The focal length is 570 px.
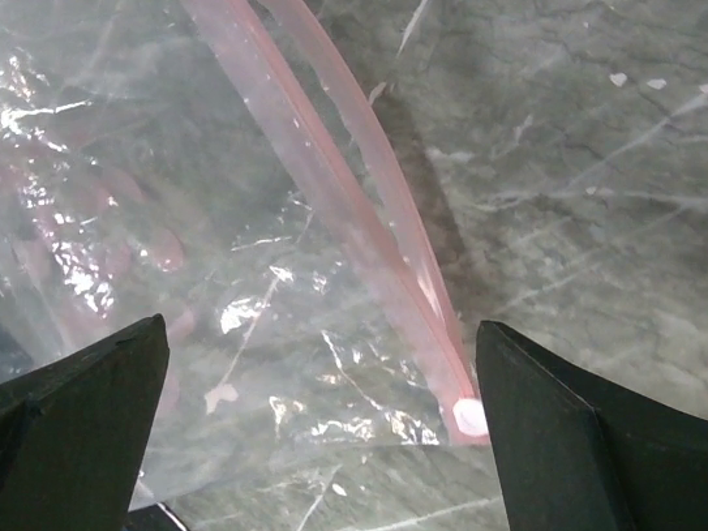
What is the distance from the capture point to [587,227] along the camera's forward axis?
0.634 ft

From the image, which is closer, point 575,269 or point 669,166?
point 669,166

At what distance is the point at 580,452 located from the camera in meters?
0.085

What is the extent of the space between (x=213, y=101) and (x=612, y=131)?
16.8 cm

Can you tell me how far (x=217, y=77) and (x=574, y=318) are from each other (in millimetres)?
180

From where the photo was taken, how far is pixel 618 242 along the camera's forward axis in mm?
190

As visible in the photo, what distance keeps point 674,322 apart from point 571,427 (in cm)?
12.4

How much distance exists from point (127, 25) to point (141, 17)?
0.43 inches

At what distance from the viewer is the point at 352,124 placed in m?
0.225

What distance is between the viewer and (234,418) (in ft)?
1.040

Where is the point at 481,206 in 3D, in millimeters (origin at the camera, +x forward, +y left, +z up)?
(209, -47, 22)

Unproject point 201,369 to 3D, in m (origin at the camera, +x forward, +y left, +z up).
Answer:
(0.318, 0.086, -0.059)

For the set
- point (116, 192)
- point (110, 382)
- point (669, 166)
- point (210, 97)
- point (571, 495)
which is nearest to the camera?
point (571, 495)

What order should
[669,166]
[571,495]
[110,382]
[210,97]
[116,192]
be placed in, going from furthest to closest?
[116,192]
[210,97]
[669,166]
[110,382]
[571,495]

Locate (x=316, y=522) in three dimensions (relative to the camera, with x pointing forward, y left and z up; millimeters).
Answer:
(309, 21, -140)

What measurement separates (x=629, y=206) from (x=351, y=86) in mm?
110

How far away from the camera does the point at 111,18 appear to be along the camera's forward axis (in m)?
0.271

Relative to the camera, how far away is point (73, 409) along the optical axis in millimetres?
98

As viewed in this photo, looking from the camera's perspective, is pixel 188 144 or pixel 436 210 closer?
pixel 436 210

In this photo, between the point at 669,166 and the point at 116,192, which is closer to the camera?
the point at 669,166

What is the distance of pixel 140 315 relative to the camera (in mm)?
331

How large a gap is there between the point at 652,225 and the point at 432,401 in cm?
11.4

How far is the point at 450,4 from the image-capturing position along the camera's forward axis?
19.3cm
